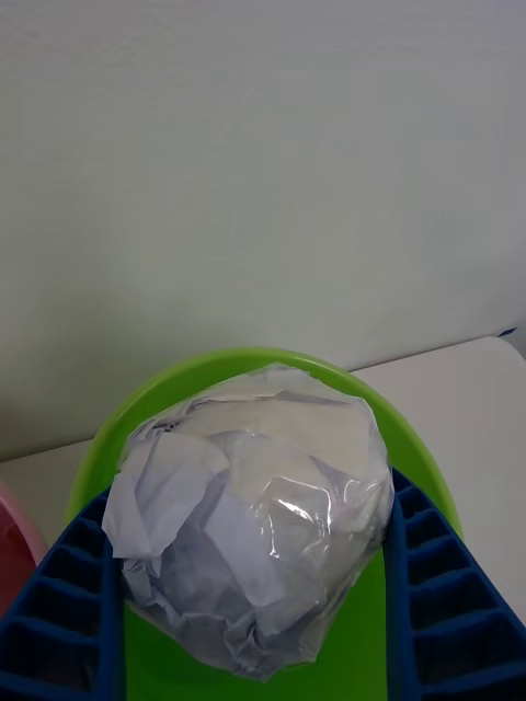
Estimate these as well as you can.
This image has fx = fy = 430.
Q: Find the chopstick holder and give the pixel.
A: I can't see the chopstick holder here.
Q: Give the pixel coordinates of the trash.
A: column 254, row 515
